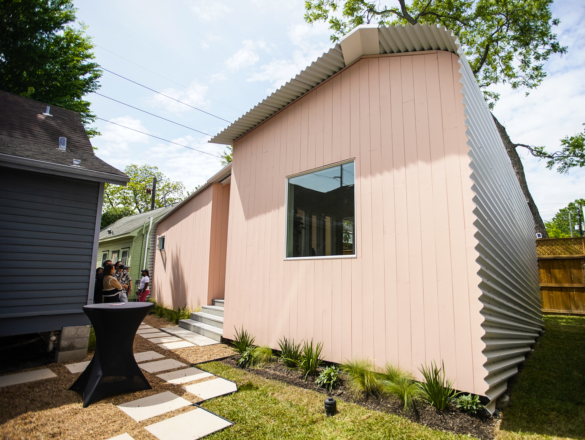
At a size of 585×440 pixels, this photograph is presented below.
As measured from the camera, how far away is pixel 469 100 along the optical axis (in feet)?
10.7

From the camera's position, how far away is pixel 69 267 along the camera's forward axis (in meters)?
4.59

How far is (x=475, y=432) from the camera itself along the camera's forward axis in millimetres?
2406

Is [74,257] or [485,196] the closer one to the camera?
[485,196]

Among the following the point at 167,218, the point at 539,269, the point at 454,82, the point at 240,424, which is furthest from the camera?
the point at 167,218

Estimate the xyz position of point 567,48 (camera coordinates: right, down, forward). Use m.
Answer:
(9.49, -5.92, 10.62)

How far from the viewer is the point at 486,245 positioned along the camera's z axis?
3133 mm

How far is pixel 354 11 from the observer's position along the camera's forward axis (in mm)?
11805

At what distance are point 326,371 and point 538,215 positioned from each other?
37.3 feet

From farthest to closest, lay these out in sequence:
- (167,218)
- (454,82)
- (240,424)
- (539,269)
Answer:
(167,218) > (539,269) > (454,82) > (240,424)

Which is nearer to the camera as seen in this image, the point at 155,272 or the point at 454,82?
the point at 454,82

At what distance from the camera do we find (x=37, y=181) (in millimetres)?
4453

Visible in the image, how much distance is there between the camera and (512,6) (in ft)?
33.5

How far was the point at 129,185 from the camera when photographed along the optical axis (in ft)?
96.6

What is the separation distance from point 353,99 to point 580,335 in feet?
19.4

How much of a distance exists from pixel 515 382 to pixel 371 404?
6.09ft

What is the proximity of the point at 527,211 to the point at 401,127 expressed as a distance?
7.09 meters

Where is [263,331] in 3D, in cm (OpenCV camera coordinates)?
(-45, 175, 486)

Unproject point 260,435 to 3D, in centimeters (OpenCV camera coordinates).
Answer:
(-25, 171, 244)

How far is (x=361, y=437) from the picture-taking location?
2379 millimetres

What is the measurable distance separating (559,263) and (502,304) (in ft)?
22.8

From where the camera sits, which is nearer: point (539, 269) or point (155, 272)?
point (539, 269)

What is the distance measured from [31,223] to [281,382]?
13.4ft
